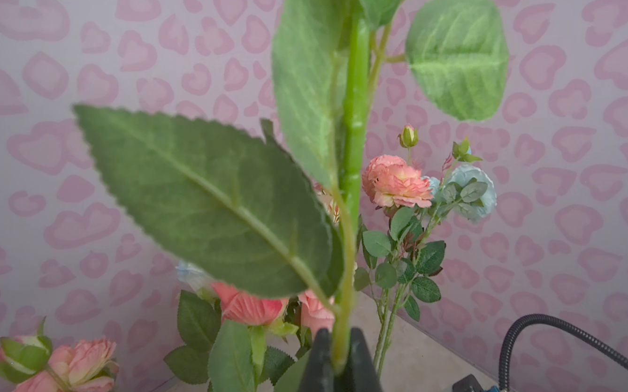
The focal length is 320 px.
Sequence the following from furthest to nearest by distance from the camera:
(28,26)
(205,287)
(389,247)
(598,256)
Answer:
(598,256), (28,26), (389,247), (205,287)

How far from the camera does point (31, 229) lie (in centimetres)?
52.4

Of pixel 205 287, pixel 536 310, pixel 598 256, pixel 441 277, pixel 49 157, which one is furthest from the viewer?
pixel 441 277

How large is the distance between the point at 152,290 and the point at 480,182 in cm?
63.9

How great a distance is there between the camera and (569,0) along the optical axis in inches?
18.56

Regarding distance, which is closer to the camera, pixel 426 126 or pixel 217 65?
pixel 217 65

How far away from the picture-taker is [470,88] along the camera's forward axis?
0.269 feet

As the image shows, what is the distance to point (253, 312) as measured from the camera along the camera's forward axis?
0.276 m

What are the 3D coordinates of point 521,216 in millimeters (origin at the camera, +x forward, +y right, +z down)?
(623, 428, 38)

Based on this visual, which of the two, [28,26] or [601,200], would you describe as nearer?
[28,26]

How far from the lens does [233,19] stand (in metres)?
0.629

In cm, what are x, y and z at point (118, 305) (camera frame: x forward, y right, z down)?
(64.4, -36.5, 19.0)

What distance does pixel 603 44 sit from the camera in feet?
1.503

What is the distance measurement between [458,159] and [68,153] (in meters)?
0.607

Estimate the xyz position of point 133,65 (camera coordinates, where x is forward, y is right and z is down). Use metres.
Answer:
(0.546, -0.306, -0.211)

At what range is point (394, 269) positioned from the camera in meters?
0.374

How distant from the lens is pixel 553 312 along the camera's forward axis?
2.069 feet

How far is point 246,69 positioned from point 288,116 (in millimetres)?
664

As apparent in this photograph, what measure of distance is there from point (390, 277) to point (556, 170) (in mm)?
422

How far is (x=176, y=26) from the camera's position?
0.569 meters

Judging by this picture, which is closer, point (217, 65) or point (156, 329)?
point (217, 65)

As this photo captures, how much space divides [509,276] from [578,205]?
8.09 inches

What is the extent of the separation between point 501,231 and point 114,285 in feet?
2.544
